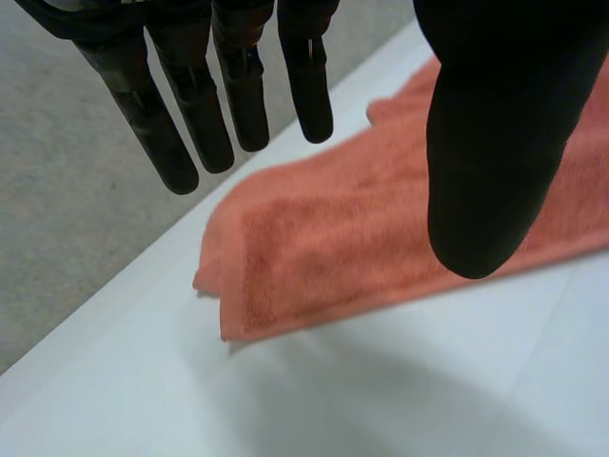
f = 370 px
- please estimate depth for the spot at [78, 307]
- Approximately 0.531 m.
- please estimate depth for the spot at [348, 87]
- Approximately 0.672 m.
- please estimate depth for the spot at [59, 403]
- Approximately 0.330 m.
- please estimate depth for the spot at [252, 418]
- Approximately 0.201 m.
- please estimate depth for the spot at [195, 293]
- Approximately 0.354 m.
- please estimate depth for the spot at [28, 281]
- Approximately 0.496 m.
